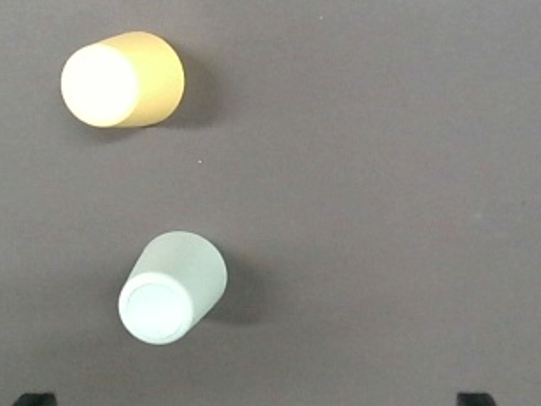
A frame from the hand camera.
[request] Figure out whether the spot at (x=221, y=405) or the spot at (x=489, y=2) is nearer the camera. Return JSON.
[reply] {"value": "spot at (x=489, y=2)"}
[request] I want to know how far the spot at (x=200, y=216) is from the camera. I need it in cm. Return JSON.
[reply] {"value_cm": 57.2}
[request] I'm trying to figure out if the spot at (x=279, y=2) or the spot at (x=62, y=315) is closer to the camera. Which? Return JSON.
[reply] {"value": "spot at (x=279, y=2)"}
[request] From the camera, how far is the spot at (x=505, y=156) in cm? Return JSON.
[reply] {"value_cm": 53.2}
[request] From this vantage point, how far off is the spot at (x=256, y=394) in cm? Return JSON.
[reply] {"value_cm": 60.3}
